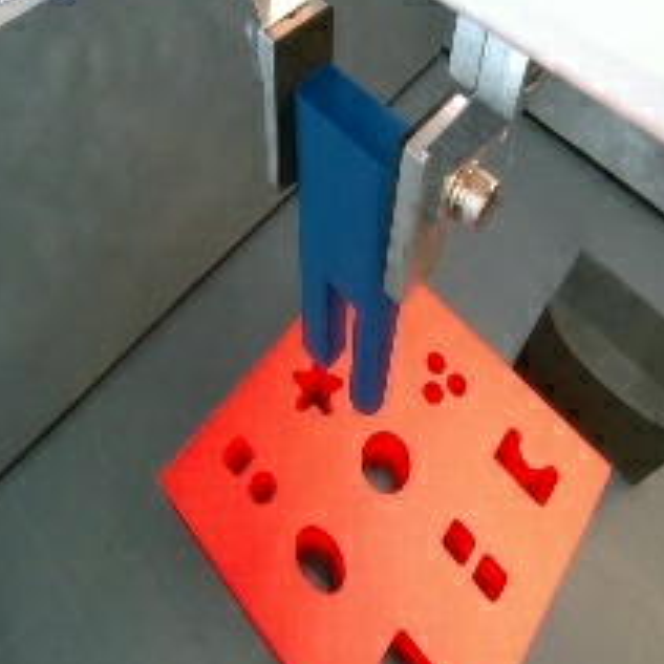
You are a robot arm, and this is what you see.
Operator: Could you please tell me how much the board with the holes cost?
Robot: Sorry, the photo can't show its price.
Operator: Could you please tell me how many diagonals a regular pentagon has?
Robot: Five diagonals.
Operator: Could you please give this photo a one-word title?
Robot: Insertion
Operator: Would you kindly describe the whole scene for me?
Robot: A metal gripper holds a blue two-pronged piece above a red board with variously shaped holes, including a star and ovals. The board rests on a dark grey surface, and a dark block with a curved face sits to the right. Part of something white is visible at the top right.
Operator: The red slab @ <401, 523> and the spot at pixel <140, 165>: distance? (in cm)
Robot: 30.2cm
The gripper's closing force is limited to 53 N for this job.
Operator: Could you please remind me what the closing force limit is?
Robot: The closing force is limited to 53 N.
